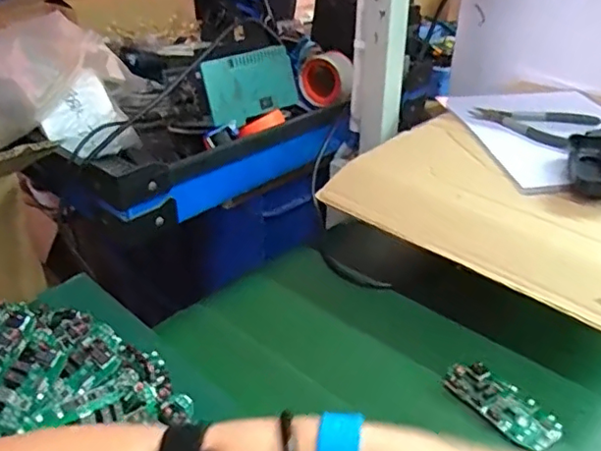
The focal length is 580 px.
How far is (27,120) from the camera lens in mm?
691

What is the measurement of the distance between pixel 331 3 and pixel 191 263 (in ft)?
1.934

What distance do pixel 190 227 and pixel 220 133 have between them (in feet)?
1.537

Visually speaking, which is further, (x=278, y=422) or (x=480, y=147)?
(x=480, y=147)

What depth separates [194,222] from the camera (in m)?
1.148

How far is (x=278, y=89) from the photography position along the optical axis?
785 mm

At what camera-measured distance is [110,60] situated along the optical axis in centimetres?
83.0

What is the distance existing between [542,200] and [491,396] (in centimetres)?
21.1

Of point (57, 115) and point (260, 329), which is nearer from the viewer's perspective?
point (260, 329)

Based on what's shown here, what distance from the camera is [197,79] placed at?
0.724m

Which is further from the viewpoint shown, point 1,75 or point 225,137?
point 225,137

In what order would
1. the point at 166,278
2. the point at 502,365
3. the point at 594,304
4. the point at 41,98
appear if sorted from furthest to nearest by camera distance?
the point at 166,278 > the point at 41,98 > the point at 502,365 > the point at 594,304

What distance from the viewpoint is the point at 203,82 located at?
72.0cm

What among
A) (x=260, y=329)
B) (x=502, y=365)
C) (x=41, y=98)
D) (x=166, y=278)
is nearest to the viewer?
(x=502, y=365)

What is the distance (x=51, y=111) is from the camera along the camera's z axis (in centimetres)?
70.9

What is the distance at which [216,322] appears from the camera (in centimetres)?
60.8

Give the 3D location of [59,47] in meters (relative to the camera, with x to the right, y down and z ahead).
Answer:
(-0.295, -0.218, 0.706)

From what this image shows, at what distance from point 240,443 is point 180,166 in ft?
1.437

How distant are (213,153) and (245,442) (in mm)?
477

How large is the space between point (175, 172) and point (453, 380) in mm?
370

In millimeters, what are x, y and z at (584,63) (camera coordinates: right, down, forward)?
(432, -247, 901)

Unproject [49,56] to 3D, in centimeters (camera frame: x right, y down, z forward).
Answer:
(-30.1, -20.2, 69.0)

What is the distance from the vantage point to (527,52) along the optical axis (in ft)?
2.998
